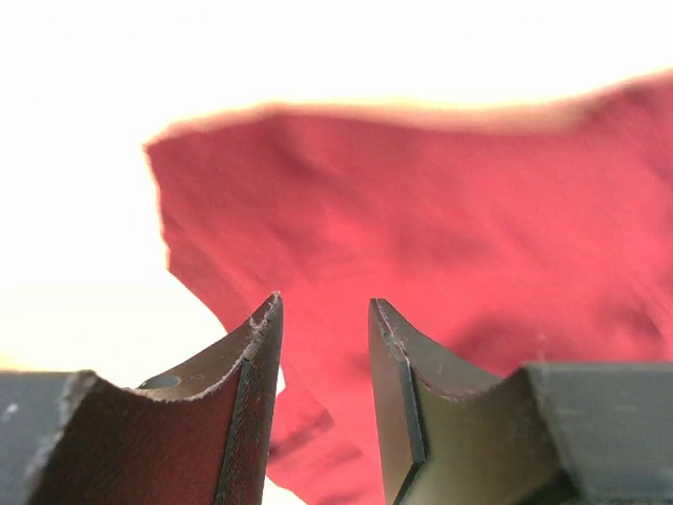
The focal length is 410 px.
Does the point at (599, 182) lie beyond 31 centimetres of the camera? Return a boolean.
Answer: false
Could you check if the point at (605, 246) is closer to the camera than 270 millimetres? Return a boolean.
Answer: true
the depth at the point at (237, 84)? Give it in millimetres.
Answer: 168
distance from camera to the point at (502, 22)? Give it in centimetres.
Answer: 15.2
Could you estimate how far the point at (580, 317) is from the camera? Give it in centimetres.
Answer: 21.8
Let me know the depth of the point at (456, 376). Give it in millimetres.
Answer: 77
